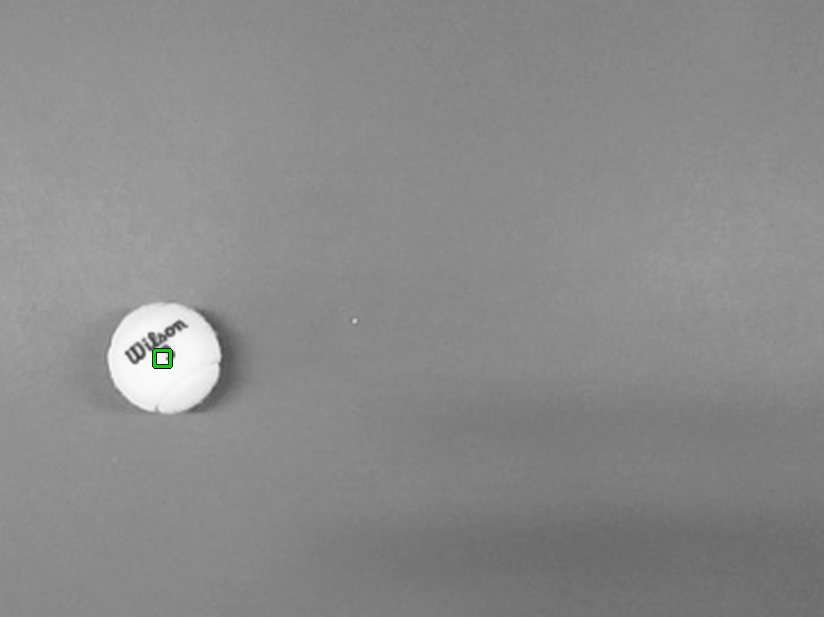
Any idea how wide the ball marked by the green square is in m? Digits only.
0.069
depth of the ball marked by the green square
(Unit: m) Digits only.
0.519
